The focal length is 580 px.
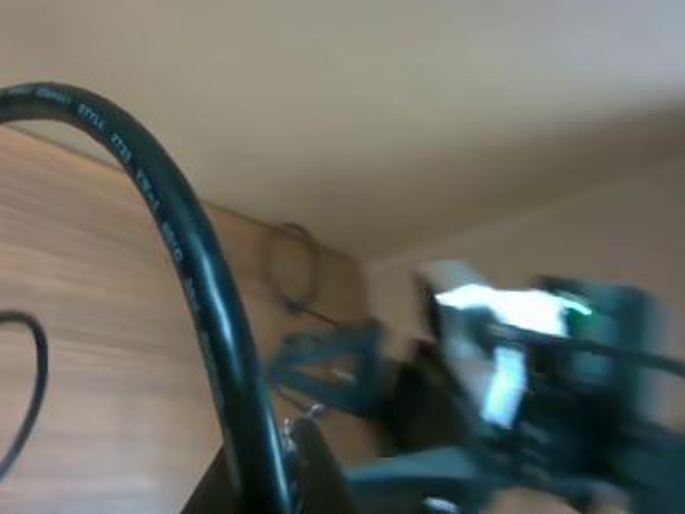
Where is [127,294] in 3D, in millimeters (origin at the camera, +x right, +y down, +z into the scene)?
(-255, 44, 658)

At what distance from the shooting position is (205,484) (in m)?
0.068

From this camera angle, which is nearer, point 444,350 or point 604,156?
point 444,350

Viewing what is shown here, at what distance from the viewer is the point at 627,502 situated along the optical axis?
0.310 meters

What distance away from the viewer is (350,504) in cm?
6.7

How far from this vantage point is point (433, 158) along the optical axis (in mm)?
815

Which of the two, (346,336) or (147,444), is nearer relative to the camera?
(346,336)

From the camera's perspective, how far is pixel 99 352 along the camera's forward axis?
603mm

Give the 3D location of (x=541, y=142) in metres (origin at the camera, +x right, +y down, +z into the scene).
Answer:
(0.274, -0.161, 0.826)

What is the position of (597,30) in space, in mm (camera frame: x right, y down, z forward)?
(265, -238, 621)

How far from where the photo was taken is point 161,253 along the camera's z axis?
0.723m

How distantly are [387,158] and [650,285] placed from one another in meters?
0.432

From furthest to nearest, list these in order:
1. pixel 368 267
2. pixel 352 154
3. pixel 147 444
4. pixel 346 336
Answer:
1. pixel 368 267
2. pixel 352 154
3. pixel 147 444
4. pixel 346 336

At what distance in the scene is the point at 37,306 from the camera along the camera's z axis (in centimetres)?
56.0

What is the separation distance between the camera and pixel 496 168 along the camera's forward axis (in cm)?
88.3

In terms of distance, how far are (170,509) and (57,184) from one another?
385mm

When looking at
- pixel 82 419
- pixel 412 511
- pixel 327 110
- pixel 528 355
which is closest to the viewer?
pixel 412 511

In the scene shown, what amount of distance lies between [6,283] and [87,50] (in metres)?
0.243

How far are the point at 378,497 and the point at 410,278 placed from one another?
2.807ft

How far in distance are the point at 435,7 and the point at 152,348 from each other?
1.578 feet

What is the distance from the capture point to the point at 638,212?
35.81 inches

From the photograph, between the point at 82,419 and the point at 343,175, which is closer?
the point at 82,419

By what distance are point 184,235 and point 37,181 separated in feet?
2.026
